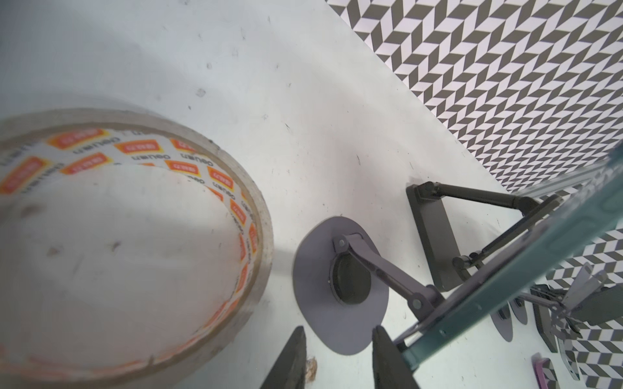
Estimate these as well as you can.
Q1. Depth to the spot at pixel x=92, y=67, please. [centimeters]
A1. approx. 10.2 cm

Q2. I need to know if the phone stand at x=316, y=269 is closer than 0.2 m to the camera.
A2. yes

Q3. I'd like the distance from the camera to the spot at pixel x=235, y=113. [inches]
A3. approx. 5.7 in

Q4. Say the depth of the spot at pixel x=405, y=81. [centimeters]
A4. approx. 41.2 cm

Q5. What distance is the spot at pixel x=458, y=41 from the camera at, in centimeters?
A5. approx. 35.7 cm

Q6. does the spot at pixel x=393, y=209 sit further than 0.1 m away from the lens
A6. yes

